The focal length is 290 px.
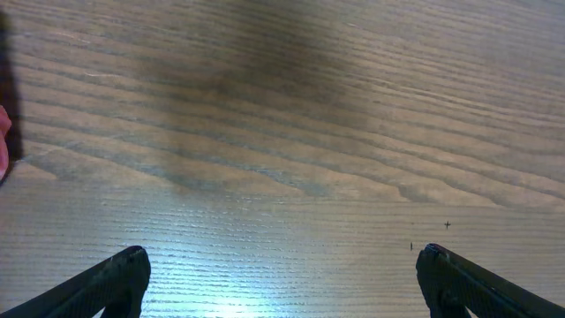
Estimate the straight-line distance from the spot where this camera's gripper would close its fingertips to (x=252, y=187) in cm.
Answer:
11.2

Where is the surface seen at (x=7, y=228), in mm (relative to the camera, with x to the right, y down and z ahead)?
(-167, 41, 171)

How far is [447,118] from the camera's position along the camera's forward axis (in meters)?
0.24

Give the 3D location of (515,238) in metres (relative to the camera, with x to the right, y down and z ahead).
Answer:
(0.207, 0.071, 0.255)

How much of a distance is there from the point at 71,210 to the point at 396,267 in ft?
0.77

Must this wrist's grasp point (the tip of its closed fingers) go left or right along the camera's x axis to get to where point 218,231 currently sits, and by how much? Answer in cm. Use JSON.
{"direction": "left", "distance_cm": 4.5}

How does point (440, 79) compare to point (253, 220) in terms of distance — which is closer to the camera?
point (253, 220)

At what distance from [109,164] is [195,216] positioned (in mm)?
65

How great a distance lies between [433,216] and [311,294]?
0.12m

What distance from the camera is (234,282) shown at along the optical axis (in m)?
0.20

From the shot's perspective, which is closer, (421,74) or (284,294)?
(284,294)

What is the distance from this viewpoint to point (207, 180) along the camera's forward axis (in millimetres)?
198

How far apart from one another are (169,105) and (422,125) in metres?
0.20

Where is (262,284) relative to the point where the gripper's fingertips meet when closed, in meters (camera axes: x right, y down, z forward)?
(-0.015, 0.056, 0.108)

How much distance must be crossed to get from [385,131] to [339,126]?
4.0cm

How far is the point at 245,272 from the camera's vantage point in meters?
0.20

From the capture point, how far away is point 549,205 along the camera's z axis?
0.868ft

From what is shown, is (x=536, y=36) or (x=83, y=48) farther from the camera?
(x=536, y=36)

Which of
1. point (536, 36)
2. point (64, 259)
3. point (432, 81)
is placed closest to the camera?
point (64, 259)

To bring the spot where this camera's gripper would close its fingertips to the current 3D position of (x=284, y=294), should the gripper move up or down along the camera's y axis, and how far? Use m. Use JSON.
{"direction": "down", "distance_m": 0.064}

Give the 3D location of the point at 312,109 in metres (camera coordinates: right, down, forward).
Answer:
(0.020, -0.038, 0.216)

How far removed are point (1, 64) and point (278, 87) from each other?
0.565ft

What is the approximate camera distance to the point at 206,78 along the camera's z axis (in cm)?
20.0

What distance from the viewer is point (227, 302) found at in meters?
0.20

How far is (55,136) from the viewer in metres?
0.18

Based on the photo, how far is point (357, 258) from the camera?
0.22m

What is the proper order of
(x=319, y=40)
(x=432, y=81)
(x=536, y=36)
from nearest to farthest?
(x=319, y=40) → (x=432, y=81) → (x=536, y=36)
